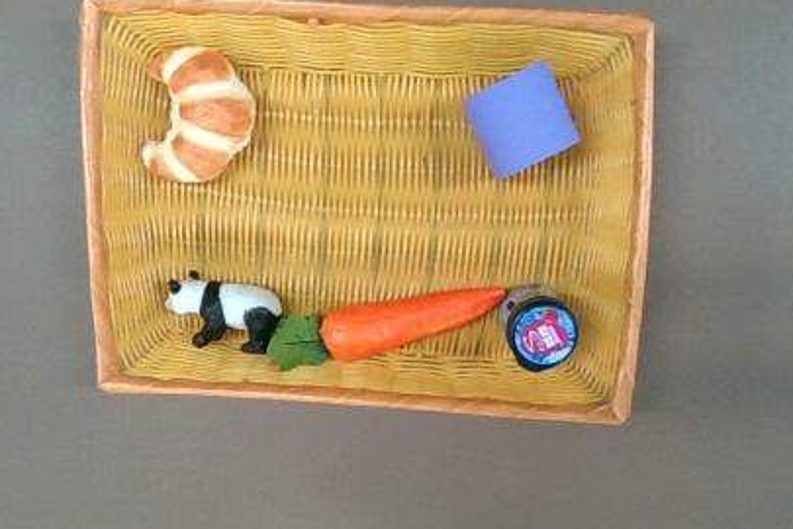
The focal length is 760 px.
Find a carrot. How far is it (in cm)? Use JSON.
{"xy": [369, 330], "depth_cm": 57.9}
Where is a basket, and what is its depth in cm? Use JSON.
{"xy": [365, 196], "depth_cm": 59.5}
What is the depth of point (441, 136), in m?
0.58
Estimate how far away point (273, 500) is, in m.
0.64
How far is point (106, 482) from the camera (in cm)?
64.5
